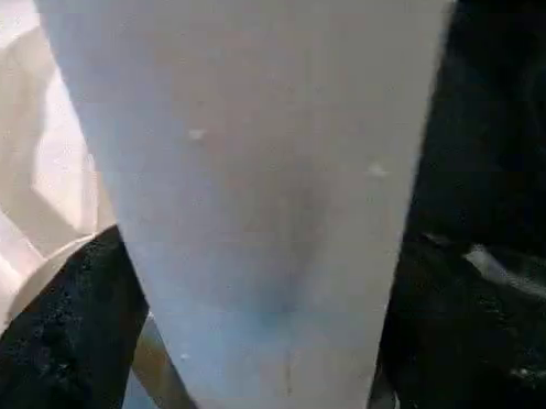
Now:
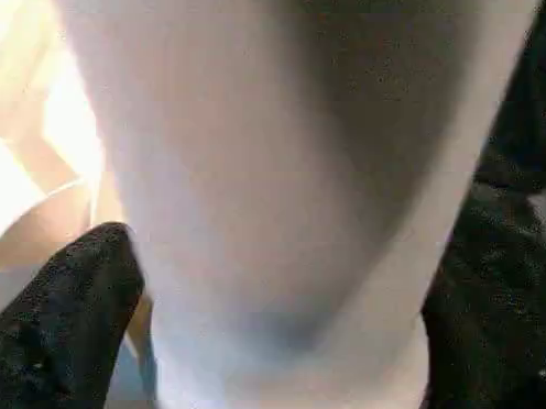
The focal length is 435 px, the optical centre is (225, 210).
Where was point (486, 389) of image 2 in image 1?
on the gripper
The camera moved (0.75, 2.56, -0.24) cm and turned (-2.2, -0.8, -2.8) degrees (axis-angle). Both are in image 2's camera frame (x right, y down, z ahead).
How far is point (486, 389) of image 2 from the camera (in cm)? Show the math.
In image 1: it moves with the camera, so can't triangulate
Depth by eye ≈ 6.1 cm
